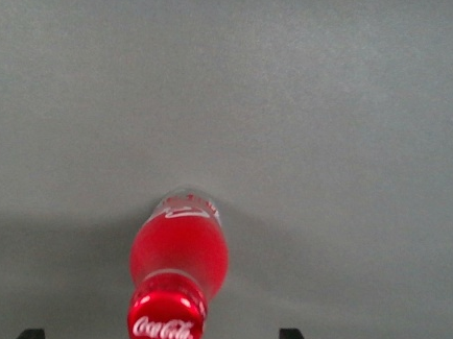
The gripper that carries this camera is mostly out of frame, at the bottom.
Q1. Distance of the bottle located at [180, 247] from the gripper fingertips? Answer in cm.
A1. 4.6 centimeters

